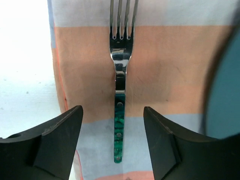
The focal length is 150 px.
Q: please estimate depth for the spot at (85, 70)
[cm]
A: 15.1
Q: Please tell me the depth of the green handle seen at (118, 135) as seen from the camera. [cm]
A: 18.8
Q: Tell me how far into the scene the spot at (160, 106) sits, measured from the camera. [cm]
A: 17.9
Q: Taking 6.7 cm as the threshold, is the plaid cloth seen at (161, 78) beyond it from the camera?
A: yes
